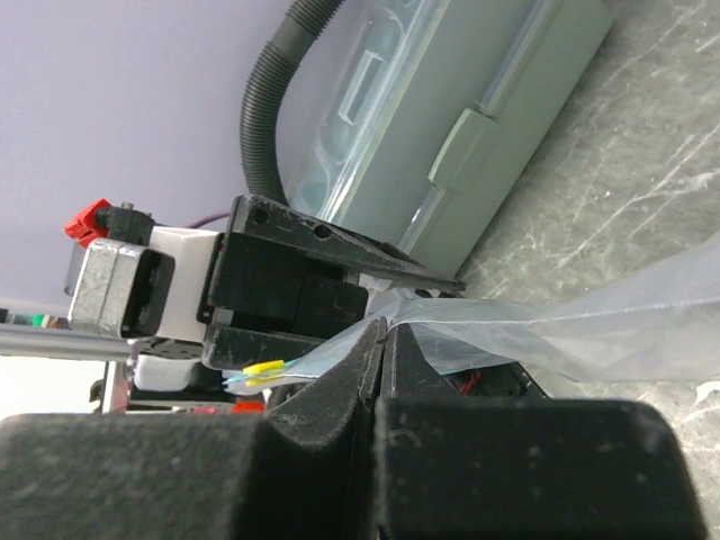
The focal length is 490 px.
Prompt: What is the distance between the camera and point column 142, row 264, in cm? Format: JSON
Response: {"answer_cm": 22.4}

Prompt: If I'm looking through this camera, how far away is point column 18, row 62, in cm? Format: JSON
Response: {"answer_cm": 56.5}

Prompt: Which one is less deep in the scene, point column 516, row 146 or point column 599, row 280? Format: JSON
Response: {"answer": "point column 599, row 280"}

